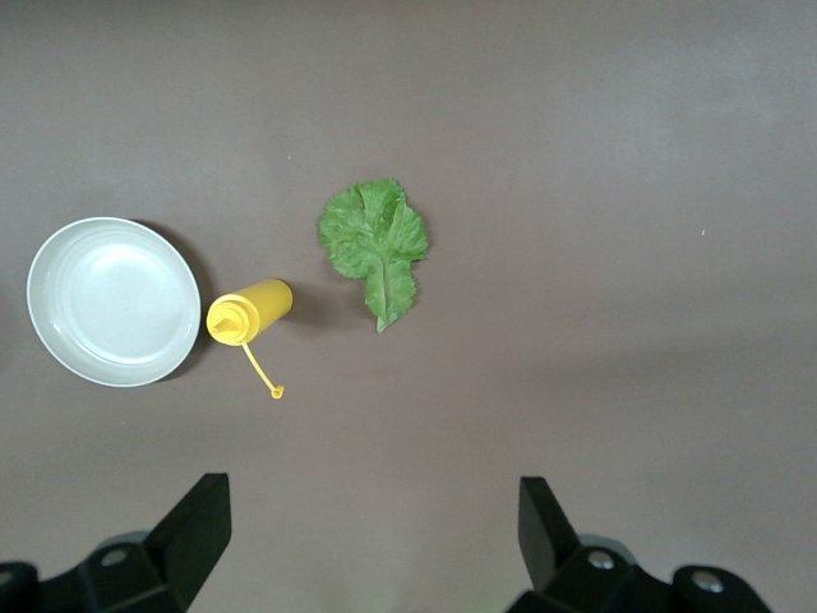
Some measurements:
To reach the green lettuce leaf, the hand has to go left.
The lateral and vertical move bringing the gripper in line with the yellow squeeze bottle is 14 cm to the left and 2 cm up.
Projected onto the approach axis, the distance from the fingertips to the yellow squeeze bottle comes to 29 cm.
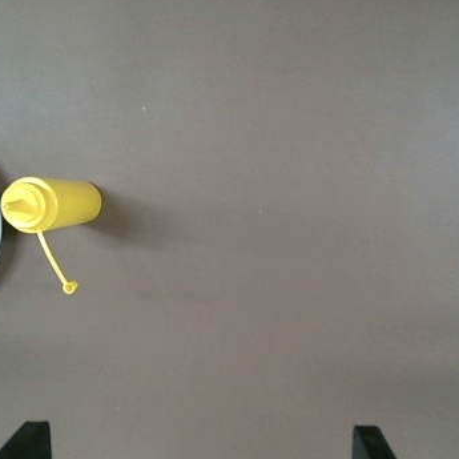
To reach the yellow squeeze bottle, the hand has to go left.
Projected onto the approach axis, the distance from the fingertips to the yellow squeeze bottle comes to 30 cm.
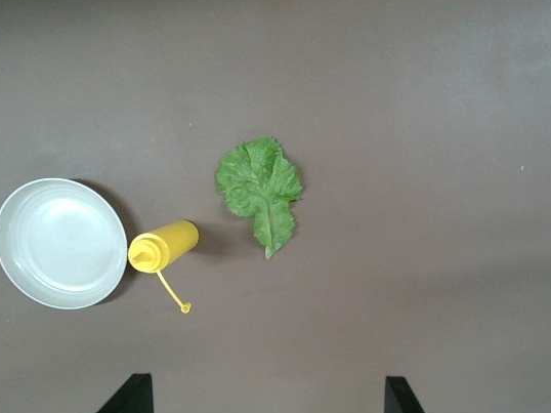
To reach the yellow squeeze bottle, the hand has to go left.
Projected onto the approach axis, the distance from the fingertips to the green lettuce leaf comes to 43 cm.
